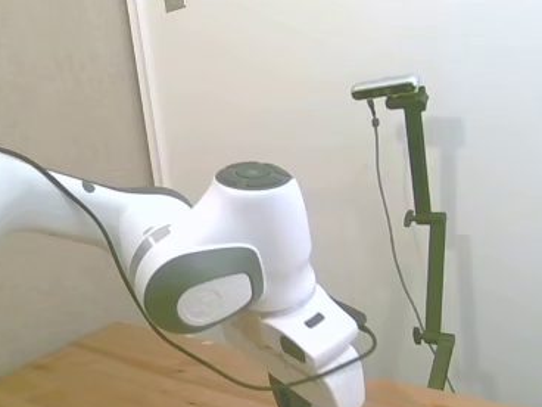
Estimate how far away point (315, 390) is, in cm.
59.2
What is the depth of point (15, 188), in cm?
45.9
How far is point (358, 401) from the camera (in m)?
0.575
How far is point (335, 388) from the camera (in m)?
0.551
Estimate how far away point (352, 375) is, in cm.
56.0
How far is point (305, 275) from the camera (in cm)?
55.7
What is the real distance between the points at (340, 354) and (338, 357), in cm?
0.5
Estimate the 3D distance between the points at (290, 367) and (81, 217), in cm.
26.7
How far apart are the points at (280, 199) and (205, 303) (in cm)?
11.1
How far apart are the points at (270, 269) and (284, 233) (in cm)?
3.6
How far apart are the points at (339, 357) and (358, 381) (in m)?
0.034
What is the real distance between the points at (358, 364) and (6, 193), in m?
0.359
